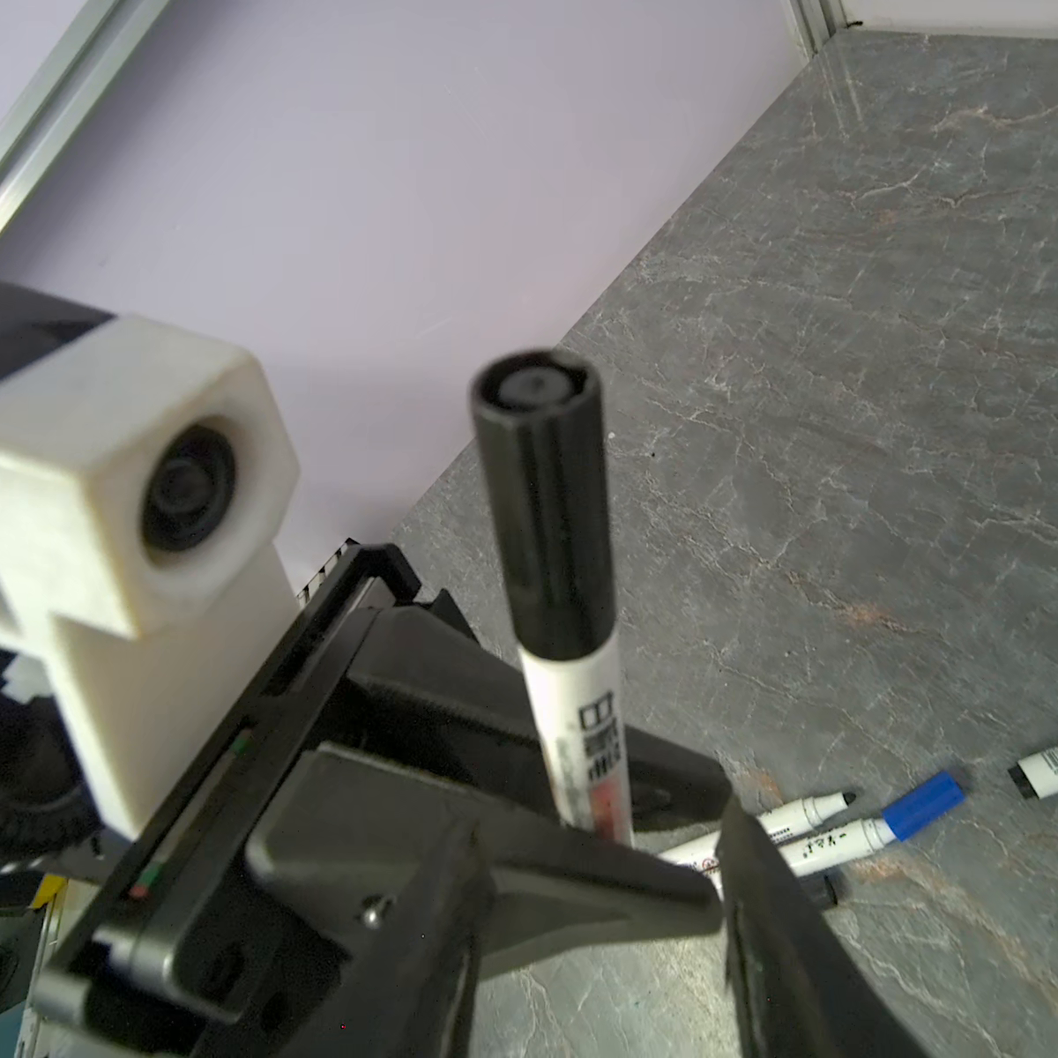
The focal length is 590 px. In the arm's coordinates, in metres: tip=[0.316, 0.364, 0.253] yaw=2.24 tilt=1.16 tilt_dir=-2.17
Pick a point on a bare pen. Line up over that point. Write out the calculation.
Bare pen: at (790, 813)
Spot straight below the gripper: (647, 857)
Gap right in the picture: about -0.042 m, ignoring height (the point only appears right of the landing spot because of the viewpoint)
Gap up in the picture: about 0.037 m
Picture right, in the arm's axes = (cos(yaw), sin(yaw)) = (cos(2.24), sin(2.24)) = (-0.620, 0.784)
Picture up, in the arm's axes = (-sin(yaw), cos(yaw)) = (-0.784, -0.620)
Move = gap right * picture right + gap up * picture up = -0.042 * (-0.620, 0.784) + 0.037 * (-0.784, -0.620) = (-0.003, -0.056) m
Target = tip + move = (0.316, 0.364) + (-0.003, -0.056) = (0.313, 0.308) m
Length of the move = sqrt((-0.003)^2 + (-0.056)^2) = 0.056 m
Lined up before the move (within 0.02 m)? 0.056 >= 0.02, so no
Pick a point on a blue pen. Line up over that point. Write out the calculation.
Blue pen: at (868, 834)
Spot straight below the gripper: (647, 857)
Gap right in the picture: about -0.009 m, ignoring height (the point only appears right of the landing spot because of the viewpoint)
Gap up in the picture: about 0.026 m
Picture right, in the arm's axes = (cos(yaw), sin(yaw)) = (cos(2.24), sin(2.24)) = (-0.620, 0.784)
Picture up, in the arm's axes = (-sin(yaw), cos(yaw)) = (-0.784, -0.620)
Move = gap right * picture right + gap up * picture up = -0.009 * (-0.620, 0.784) + 0.026 * (-0.784, -0.620) = (-0.015, -0.023) m
Target = tip + move = (0.316, 0.364) + (-0.015, -0.023) = (0.301, 0.341) m
Length of the move = sqrt((-0.015)^2 + (-0.023)^2) = 0.027 m
Lined up before the move (within 0.02 m)? 0.027 >= 0.02, so no
